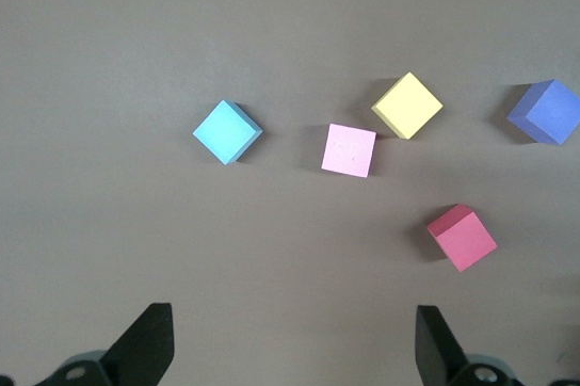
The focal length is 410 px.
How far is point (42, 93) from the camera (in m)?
0.596
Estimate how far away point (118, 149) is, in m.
0.604
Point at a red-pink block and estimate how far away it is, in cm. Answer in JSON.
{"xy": [460, 232], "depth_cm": 54.4}
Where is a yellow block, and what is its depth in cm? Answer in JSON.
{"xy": [407, 105], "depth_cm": 52.3}
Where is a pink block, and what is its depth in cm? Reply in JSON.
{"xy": [349, 151], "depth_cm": 53.3}
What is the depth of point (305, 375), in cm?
63.9
